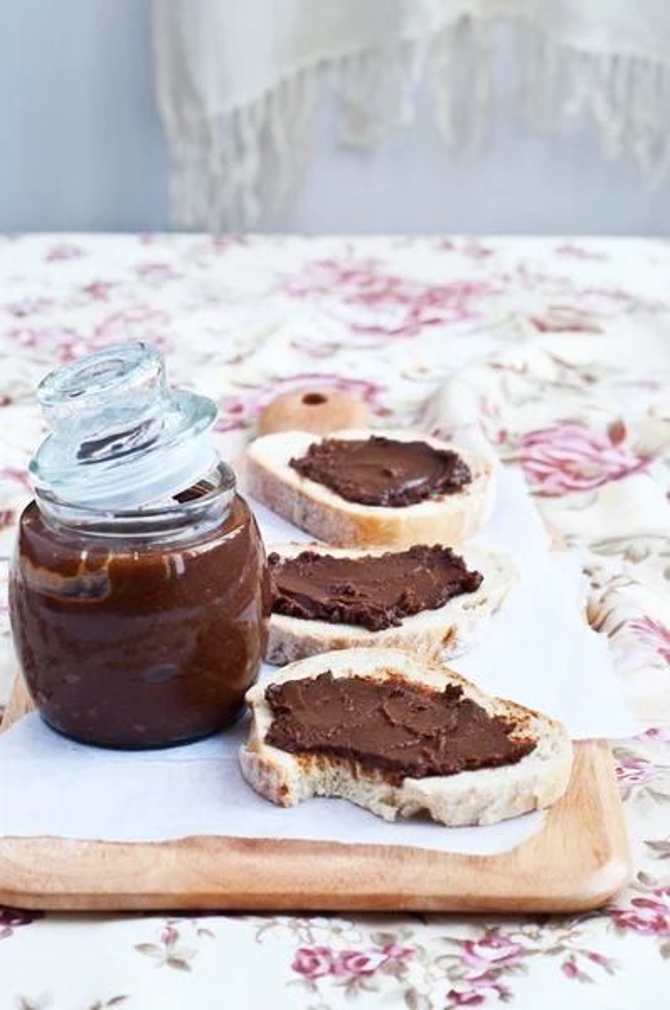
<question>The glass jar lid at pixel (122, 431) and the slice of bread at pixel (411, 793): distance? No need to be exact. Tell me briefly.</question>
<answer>Somewhere around 145 millimeters.</answer>
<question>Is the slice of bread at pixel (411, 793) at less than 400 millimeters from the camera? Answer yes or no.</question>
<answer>No</answer>
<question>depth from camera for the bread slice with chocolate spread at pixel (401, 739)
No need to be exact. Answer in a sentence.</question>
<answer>I'd estimate 672 millimeters.</answer>
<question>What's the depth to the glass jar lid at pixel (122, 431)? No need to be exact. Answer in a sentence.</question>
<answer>I'd say 674 millimeters.</answer>
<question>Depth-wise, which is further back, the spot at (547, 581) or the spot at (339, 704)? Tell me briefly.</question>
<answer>The spot at (547, 581), by depth.</answer>
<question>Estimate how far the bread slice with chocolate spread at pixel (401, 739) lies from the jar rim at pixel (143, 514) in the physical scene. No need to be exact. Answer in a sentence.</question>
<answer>The distance is about 107 millimeters.</answer>
